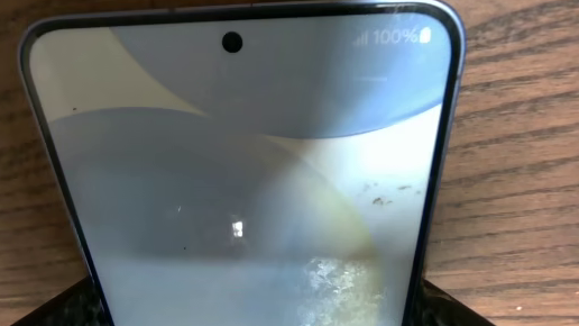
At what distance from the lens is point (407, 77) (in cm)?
6.4

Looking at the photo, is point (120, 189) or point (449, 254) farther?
point (449, 254)

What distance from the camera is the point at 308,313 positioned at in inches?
3.49

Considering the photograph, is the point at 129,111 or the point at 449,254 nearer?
the point at 129,111

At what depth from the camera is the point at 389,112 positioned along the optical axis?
67 mm

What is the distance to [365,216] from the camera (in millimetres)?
76

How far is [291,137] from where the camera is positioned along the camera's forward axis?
0.068 m

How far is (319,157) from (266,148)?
0.033 feet

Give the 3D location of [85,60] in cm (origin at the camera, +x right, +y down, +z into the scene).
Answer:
(-3.5, -1.8, 6.1)

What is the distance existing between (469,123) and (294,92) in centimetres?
3.9

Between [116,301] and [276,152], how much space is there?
0.183 feet

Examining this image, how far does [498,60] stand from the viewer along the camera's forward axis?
0.238 feet

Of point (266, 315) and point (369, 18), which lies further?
point (266, 315)

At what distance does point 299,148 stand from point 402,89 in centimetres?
2.1

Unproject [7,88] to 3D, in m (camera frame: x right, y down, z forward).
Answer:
(-0.057, -0.015, 0.069)

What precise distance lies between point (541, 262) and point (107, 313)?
0.110m

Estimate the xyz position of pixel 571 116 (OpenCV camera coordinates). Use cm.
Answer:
(5.7, -0.9, 7.8)

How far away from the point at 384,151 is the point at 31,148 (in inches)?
2.91

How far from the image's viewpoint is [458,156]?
0.267 feet

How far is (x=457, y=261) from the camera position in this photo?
0.311 ft

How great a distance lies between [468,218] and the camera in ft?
0.292
